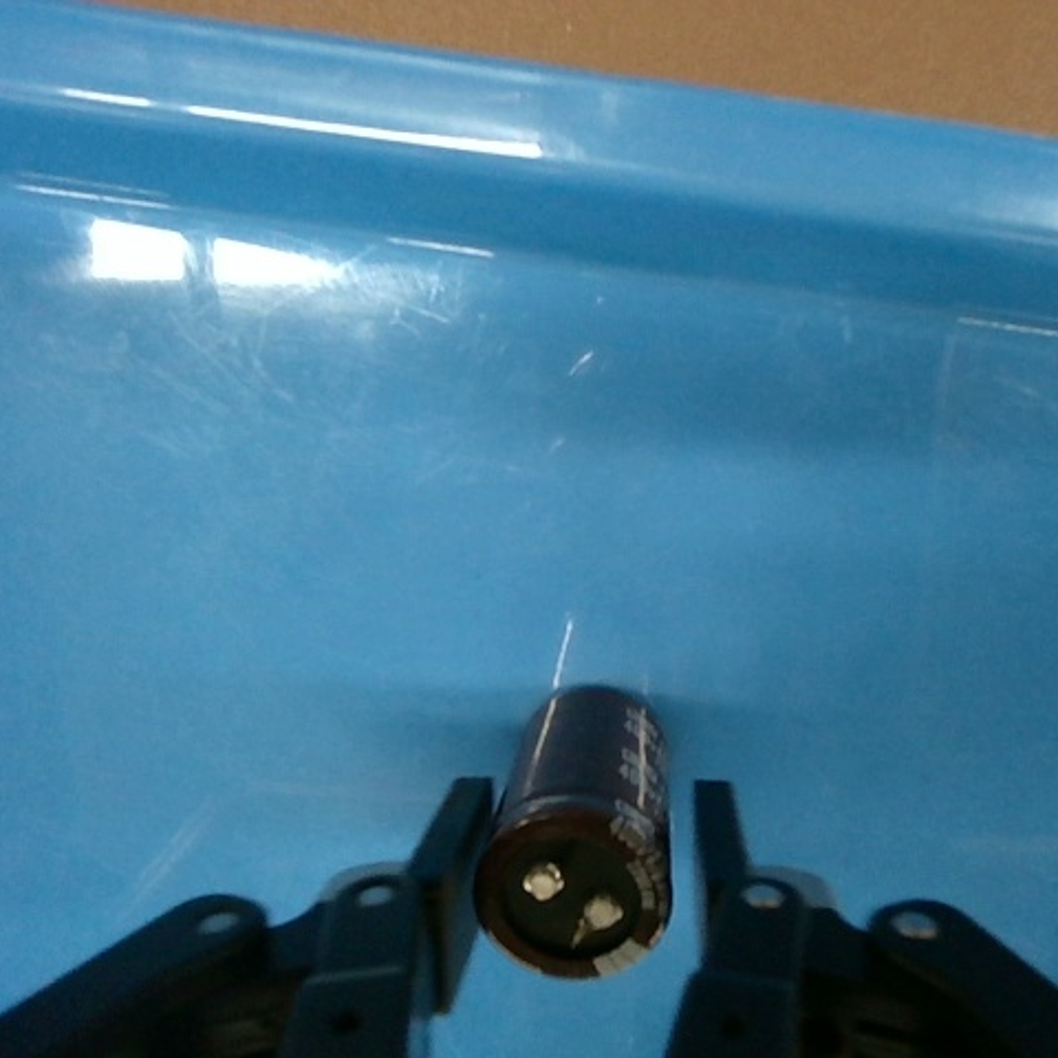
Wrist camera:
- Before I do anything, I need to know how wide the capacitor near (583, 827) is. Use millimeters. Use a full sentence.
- Side to side, the width of the capacitor near (583, 827) is about 27 millimeters.
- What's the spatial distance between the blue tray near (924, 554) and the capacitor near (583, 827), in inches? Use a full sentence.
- The actual distance between the blue tray near (924, 554) and the capacitor near (583, 827) is close to 3.2 inches.
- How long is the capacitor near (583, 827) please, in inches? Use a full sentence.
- The estimate for the length of the capacitor near (583, 827) is 2.0 inches.
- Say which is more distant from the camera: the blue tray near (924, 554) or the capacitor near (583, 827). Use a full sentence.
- Comparing the capacitor near (583, 827) and the blue tray near (924, 554), the more distant object is the blue tray.
